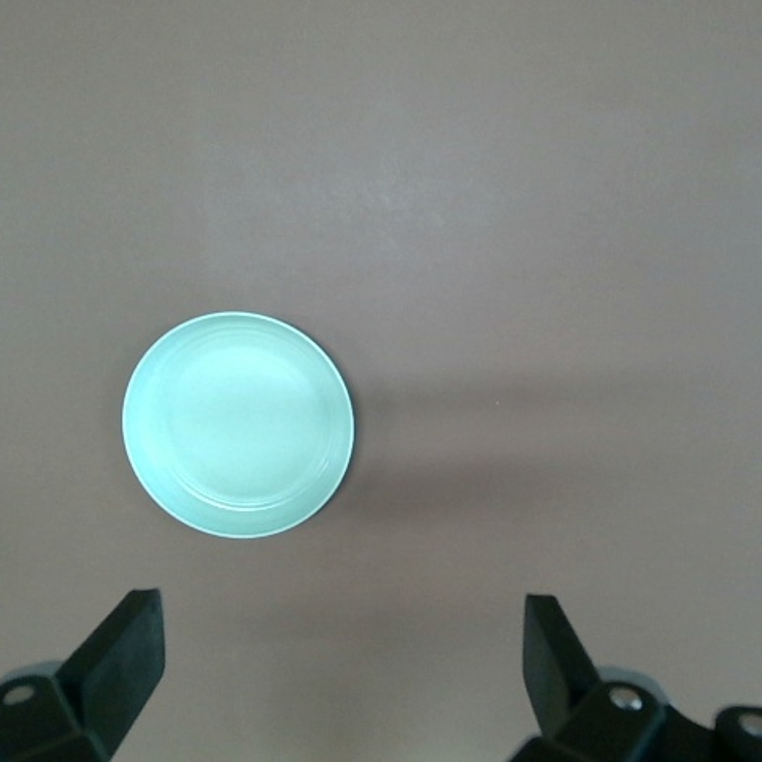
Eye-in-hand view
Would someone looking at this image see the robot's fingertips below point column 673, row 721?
No.
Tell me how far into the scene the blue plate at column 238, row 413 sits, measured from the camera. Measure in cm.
Looks like 54.2cm.
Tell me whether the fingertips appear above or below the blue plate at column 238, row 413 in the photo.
The fingertips appear below the blue plate at column 238, row 413 in the photo.
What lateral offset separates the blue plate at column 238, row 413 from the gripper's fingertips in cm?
My estimate is 11.9cm to the left.
